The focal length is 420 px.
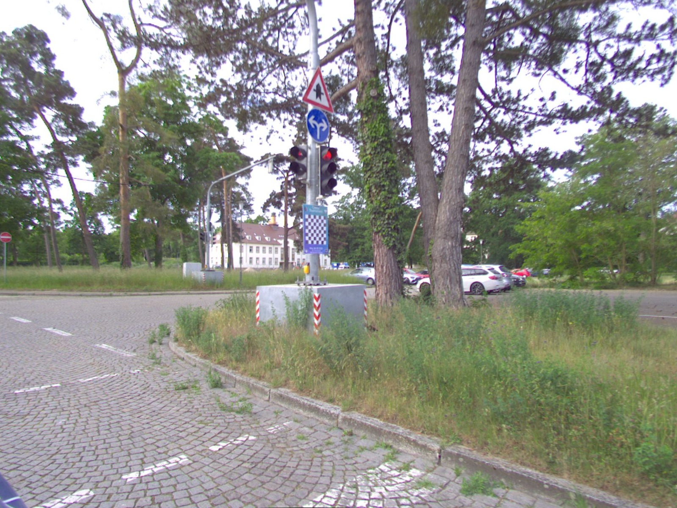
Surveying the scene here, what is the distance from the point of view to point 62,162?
29401 millimetres

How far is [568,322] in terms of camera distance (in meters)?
7.23

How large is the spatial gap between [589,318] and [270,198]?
37200 millimetres

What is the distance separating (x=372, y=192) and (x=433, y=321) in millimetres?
4291

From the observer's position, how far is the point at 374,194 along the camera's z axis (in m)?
10.1

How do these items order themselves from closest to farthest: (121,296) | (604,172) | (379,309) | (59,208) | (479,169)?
(379,309)
(479,169)
(121,296)
(604,172)
(59,208)

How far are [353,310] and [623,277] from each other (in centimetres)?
2379

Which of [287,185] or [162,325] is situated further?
[287,185]

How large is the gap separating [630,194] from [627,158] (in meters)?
3.53

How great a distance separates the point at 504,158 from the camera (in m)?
13.4

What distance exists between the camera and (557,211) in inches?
1118

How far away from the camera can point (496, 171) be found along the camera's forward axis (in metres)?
15.1

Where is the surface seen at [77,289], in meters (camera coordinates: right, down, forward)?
(-14.88, 1.97, 23.17)

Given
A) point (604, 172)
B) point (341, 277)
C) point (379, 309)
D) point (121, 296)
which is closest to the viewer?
point (379, 309)

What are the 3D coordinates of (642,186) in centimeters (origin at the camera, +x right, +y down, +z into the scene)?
(1928, -420, 2820)

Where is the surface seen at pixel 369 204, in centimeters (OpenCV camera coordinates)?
(71, -115, 1006)

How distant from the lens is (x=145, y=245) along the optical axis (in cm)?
3744

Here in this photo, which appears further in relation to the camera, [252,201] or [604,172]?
[252,201]

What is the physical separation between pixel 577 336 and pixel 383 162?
17.2 feet

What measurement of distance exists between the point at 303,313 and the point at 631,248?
966 inches

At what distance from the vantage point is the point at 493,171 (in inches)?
597

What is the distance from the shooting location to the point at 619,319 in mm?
7700

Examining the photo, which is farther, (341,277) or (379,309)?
(341,277)
